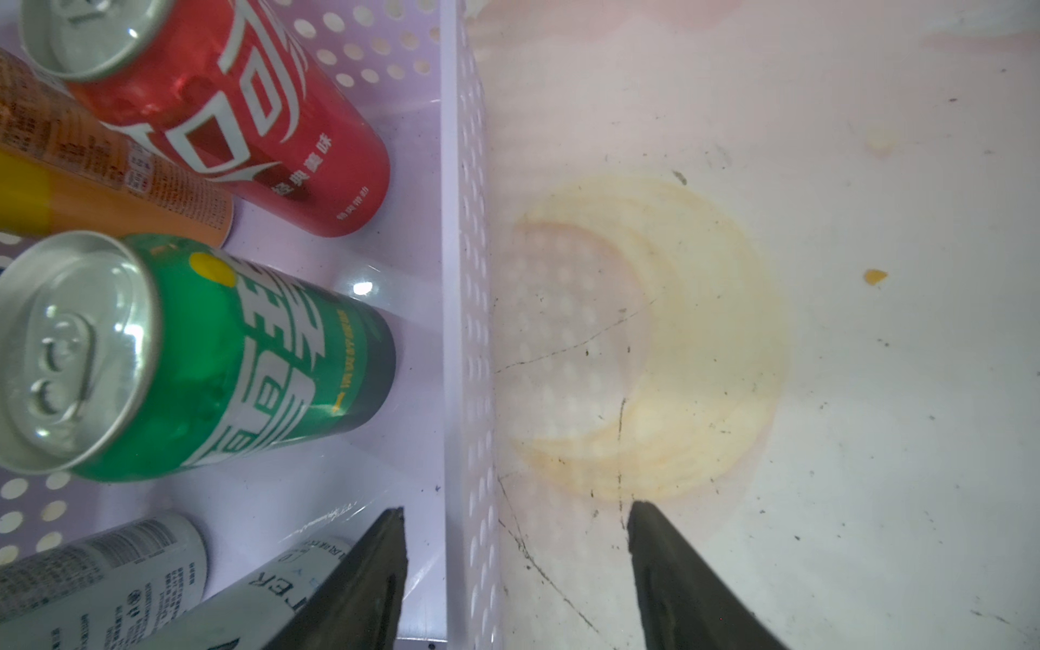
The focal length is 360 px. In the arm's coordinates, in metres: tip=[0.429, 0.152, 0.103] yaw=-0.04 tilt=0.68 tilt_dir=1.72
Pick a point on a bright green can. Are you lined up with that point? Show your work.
Bright green can: at (179, 357)
Where the gripper would land if lowered straight down: (543, 466)
Gap right in the image ≈ -0.085 m
Gap up in the image ≈ 0.040 m
Image right, in the arm's axes = (cos(yaw), sin(yaw)) = (cos(-0.04), sin(-0.04)) = (0.999, -0.040)
Image up, in the arm's axes = (-sin(yaw), cos(yaw)) = (0.040, 0.999)
Move = gap right × image right + gap up × image up = -0.085 × (0.999, -0.040) + 0.040 × (0.040, 0.999) = (-0.083, 0.043) m
Goal = tip + move = (0.429, 0.152) + (-0.083, 0.043) = (0.346, 0.195) m
Length of the move = √((-0.083)² + 0.043²) = 0.093 m
Lined up (within 0.02 m)? 0.093 ≥ 0.02, so no
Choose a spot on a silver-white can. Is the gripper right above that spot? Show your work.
Silver-white can: at (95, 592)
Where the gripper would land if lowered straight down: (543, 466)
Gap right in the image ≈ -0.187 m
Gap up in the image ≈ -0.047 m
Image right, in the arm's axes = (cos(yaw), sin(yaw)) = (cos(-0.04), sin(-0.04)) = (0.999, -0.040)
Image up, in the arm's axes = (-sin(yaw), cos(yaw)) = (0.040, 0.999)
Move = gap right × image right + gap up × image up = -0.187 × (0.999, -0.040) + (-0.047) × (0.040, 0.999) = (-0.189, -0.039) m
Goal = tip + move = (0.429, 0.152) + (-0.189, -0.039) = (0.240, 0.113) m
Length of the move = √((-0.189)² + (-0.039)²) = 0.193 m
Lined up (within 0.02 m)? 0.193 ≥ 0.02, so no
